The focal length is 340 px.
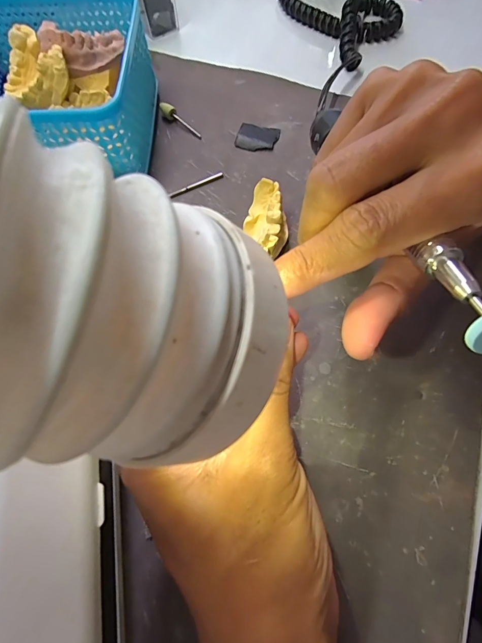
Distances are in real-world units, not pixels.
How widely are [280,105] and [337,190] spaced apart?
8.70 inches

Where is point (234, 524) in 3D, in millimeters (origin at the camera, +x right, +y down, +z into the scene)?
(-2, 63, 105)

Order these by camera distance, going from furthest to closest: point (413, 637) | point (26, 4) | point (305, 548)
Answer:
point (26, 4) → point (413, 637) → point (305, 548)

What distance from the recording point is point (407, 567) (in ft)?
0.511

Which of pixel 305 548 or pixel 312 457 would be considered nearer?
pixel 305 548

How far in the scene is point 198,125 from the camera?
0.276 metres

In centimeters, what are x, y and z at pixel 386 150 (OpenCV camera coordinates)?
(4.7, -5.5, 10.8)

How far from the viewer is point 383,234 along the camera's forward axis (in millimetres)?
108

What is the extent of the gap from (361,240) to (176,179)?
188 mm

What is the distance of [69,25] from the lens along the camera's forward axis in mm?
261

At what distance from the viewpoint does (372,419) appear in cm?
18.3

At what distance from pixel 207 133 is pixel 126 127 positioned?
79 millimetres

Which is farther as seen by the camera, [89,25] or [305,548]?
[89,25]

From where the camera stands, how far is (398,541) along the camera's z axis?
160mm

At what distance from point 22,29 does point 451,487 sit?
40.3 centimetres

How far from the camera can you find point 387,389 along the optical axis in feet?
0.620

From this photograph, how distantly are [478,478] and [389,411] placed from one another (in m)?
0.052

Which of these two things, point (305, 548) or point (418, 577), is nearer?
point (305, 548)

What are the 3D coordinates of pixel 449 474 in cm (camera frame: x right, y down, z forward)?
(10.7, 7.9, 17.0)

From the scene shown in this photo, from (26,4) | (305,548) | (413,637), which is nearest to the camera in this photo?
(305,548)

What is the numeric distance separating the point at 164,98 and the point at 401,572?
1.194ft

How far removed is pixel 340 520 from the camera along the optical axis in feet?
0.538

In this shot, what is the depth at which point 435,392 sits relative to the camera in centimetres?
18.7
